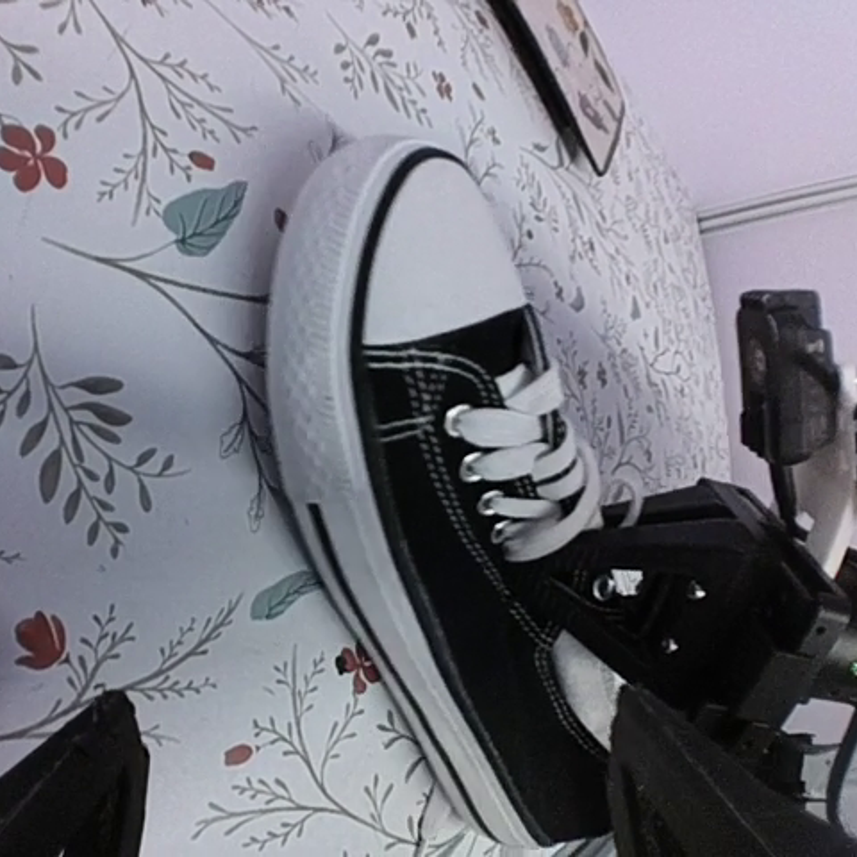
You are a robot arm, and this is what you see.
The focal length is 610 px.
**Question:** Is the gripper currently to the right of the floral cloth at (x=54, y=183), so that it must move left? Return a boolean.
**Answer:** true

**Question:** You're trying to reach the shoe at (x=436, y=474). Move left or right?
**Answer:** right

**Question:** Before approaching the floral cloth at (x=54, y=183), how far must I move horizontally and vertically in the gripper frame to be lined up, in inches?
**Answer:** 2.9 inches to the left; 3.3 inches up

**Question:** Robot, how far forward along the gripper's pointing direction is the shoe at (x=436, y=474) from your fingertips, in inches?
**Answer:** about 2.7 inches

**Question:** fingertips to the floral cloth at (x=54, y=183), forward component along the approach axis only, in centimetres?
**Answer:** about 6.7 centimetres

